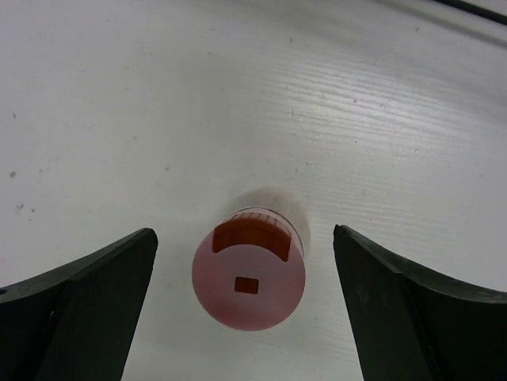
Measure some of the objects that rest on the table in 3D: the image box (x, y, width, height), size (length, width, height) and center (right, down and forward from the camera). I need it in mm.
1. pink bottle: [193, 190, 117, 141]; [53, 51, 111]; [5, 27, 174] mm

